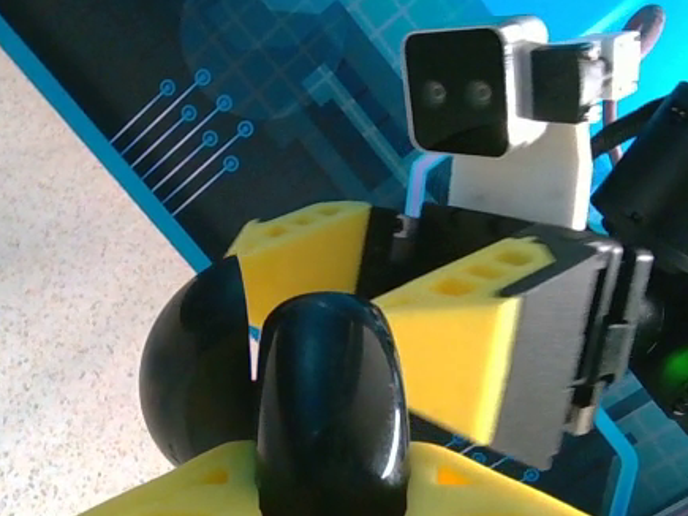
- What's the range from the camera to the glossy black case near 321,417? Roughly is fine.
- 3 in
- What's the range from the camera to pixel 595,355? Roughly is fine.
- 7 in
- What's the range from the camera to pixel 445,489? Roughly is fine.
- 3 in
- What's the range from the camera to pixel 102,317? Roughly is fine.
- 19 in
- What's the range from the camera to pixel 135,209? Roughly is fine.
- 25 in
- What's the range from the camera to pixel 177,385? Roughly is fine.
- 4 in
